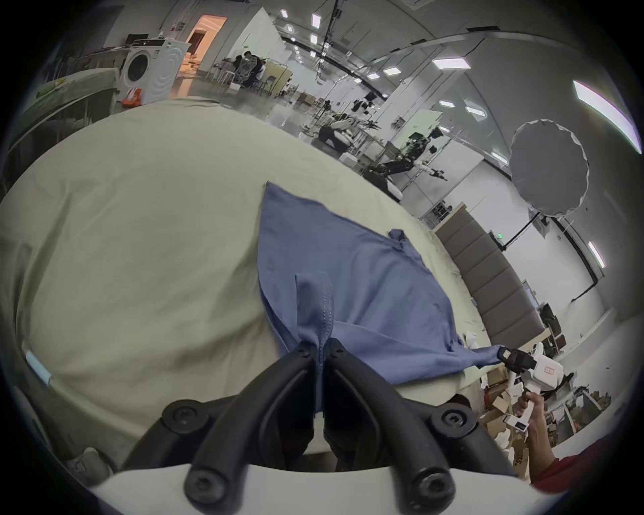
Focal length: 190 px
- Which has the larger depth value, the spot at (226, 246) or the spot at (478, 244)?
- the spot at (478, 244)
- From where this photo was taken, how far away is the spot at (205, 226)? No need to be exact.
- 24 centimeters
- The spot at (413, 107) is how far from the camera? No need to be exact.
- 428 centimeters
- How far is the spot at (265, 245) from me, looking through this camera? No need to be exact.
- 28 centimeters
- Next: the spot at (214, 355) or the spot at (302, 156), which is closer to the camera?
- the spot at (214, 355)
